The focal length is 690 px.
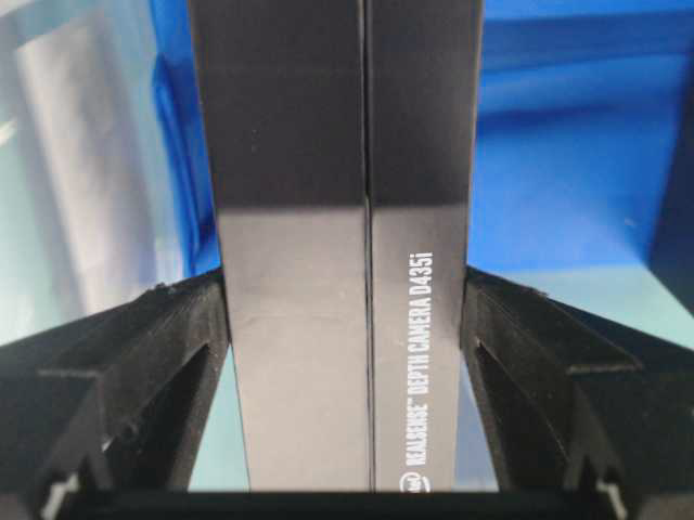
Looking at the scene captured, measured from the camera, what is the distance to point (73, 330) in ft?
0.374

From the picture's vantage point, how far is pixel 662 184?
10.97 inches

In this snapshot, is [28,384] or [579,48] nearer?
[28,384]

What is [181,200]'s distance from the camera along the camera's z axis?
0.839 feet

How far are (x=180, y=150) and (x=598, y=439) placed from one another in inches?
7.48

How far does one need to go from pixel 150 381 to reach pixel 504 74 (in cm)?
18.9

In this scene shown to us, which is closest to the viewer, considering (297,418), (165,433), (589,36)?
(165,433)

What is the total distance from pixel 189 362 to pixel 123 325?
27 millimetres

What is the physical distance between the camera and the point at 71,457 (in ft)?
0.295

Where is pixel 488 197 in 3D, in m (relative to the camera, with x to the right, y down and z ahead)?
(0.061, -0.023, 0.278)

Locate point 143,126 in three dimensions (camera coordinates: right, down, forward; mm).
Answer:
(-62, -42, 224)

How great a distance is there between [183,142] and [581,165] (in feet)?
0.507

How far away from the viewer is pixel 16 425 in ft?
0.292

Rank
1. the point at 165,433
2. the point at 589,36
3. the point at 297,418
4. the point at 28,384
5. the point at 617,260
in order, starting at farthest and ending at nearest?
the point at 617,260, the point at 589,36, the point at 297,418, the point at 165,433, the point at 28,384

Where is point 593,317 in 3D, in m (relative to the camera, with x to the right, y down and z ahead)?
(0.043, 0.011, 0.116)

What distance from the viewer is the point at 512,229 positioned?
0.944 ft

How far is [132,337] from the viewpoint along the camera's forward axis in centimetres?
11.1

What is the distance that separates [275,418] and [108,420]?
62 millimetres

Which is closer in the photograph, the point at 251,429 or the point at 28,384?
the point at 28,384

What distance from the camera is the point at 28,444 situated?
0.088 metres

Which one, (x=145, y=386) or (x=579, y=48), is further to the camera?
(x=579, y=48)

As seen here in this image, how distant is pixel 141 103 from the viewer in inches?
8.72
